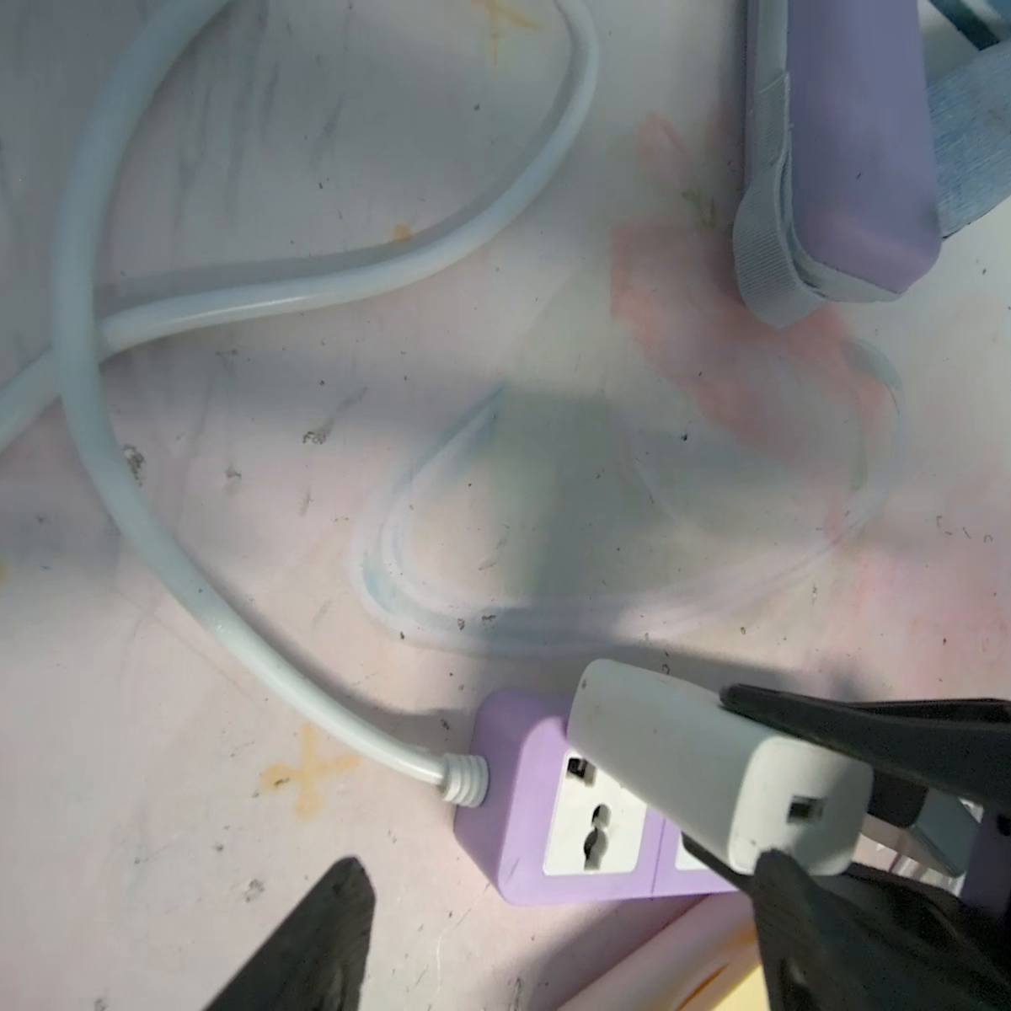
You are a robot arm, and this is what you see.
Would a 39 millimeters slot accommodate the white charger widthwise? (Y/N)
Y.
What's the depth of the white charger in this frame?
About 118 millimeters.
